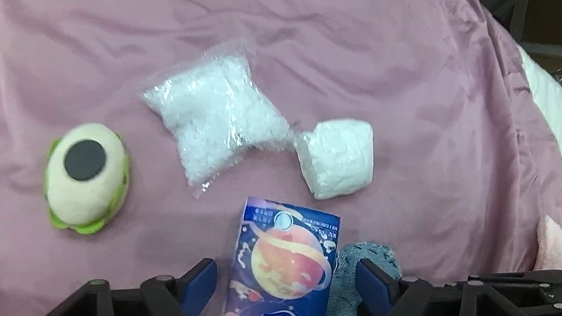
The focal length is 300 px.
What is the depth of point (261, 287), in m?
0.142
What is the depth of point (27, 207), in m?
0.134
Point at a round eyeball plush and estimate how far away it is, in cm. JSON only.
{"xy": [87, 169], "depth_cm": 13.5}
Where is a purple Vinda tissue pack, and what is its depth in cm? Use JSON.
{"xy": [285, 259], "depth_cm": 14.7}
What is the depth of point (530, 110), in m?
0.353
